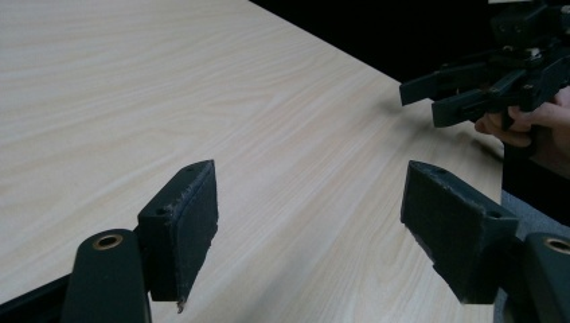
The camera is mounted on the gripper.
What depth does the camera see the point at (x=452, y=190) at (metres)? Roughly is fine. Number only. 0.08
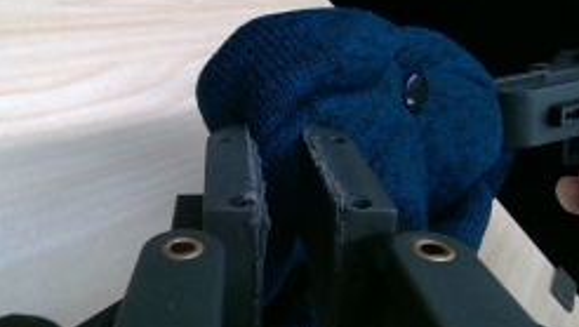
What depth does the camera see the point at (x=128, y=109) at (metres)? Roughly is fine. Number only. 0.26
